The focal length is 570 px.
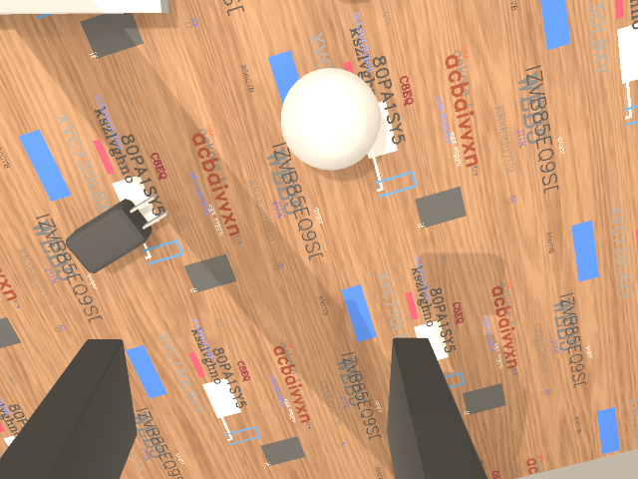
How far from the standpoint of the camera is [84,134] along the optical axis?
0.351 m

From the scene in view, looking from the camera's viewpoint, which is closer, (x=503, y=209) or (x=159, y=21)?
(x=159, y=21)

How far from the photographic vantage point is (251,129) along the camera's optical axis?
1.159 feet

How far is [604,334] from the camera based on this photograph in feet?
1.368

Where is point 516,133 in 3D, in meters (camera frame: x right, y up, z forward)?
(0.125, 0.067, 0.359)

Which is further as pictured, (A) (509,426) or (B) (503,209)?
(A) (509,426)

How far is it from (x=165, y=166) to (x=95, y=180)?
46 mm

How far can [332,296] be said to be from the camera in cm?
39.8

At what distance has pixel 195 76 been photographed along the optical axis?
341mm

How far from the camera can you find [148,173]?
1.186ft

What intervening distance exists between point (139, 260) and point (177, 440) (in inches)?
6.00

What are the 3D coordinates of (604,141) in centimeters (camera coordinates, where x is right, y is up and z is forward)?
(18.2, 6.3, 36.3)

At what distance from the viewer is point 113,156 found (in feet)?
1.171

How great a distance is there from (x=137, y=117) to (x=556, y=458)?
0.409 metres

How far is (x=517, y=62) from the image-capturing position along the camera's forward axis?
343 millimetres

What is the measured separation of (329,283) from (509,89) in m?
0.171

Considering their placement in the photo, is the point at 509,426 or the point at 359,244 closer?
the point at 359,244

